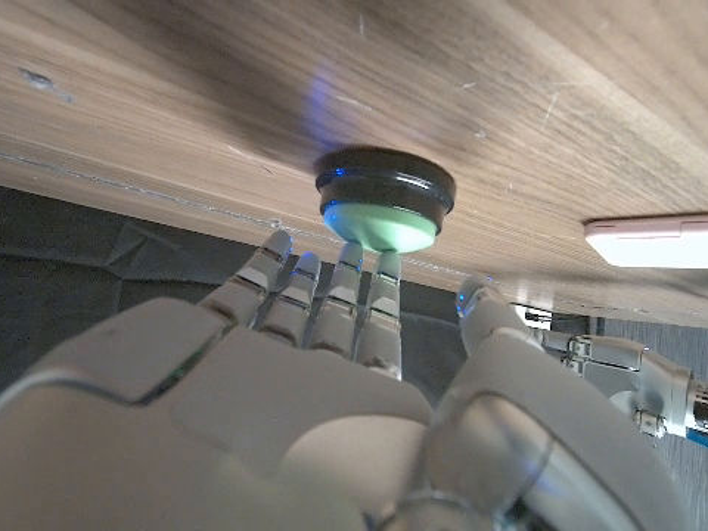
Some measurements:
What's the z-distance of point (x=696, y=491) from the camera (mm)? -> Estimated at 1607 mm.
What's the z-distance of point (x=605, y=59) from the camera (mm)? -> Estimated at 98 mm.
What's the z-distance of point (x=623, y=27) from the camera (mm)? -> Estimated at 87 mm.
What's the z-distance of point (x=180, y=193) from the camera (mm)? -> Estimated at 346 mm.
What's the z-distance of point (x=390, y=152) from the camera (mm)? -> Estimated at 158 mm.
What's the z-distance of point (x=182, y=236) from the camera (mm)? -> Estimated at 616 mm.
